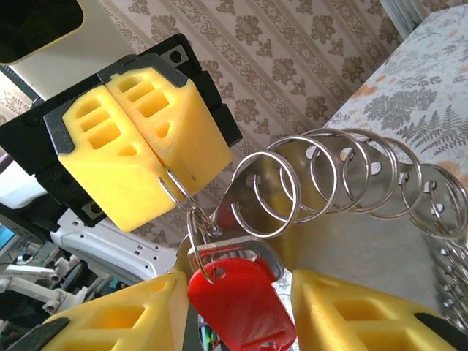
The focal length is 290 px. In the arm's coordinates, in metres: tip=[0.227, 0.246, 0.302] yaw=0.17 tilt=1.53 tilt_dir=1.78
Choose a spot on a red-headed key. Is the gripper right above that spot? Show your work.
Red-headed key: at (245, 303)
Going straight down, the gripper lands at: (239, 284)
Error right in the image ≈ -0.002 m
Error up in the image ≈ -0.003 m
Image right, in the arm's axes = (cos(yaw), sin(yaw)) = (cos(0.17), sin(0.17)) = (0.986, 0.169)
Image up, in the arm's axes = (-sin(yaw), cos(yaw)) = (-0.169, 0.986)
Move = error right × image right + error up × image up = -0.002 × (0.986, 0.169) + (-0.003) × (-0.169, 0.986) = (-0.001, -0.003) m
Goal = tip + move = (0.227, 0.246) + (-0.001, -0.003) = (0.226, 0.243) m
Length of the move = √((-0.001)² + (-0.003)²) = 0.003 m
Lined up (within 0.02 m)? 0.003 < 0.02, so yes
